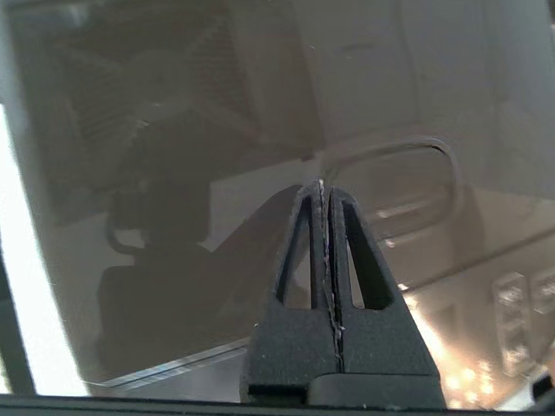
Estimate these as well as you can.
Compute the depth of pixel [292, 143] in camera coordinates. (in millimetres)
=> 180
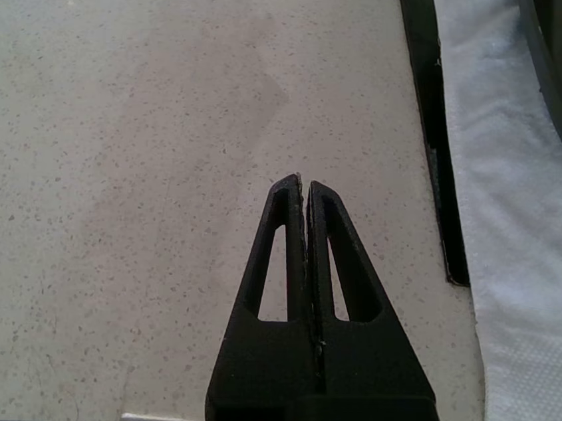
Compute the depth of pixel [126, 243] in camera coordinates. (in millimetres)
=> 294
